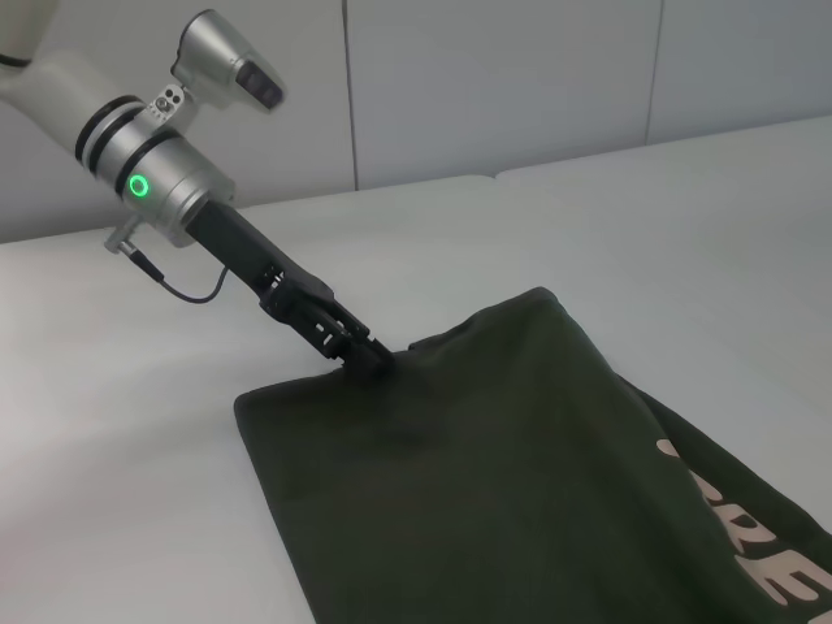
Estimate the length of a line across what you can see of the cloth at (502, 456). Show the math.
True span ≈ 29.3 cm
Edges: (251, 456), (729, 456)
Apparent span = 729 - 251 = 478 px
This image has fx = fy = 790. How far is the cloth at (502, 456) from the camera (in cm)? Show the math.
Distance from the camera = focal length · true span / apparent span = 790 · 29.3 / 478 = 48.4 cm
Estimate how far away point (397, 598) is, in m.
0.394
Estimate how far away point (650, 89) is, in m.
0.983
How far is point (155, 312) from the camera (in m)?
0.662
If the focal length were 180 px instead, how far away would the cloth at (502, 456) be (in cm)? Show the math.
Distance from the camera = focal length · true span / apparent span = 180 · 29.3 / 478 = 11.0 cm
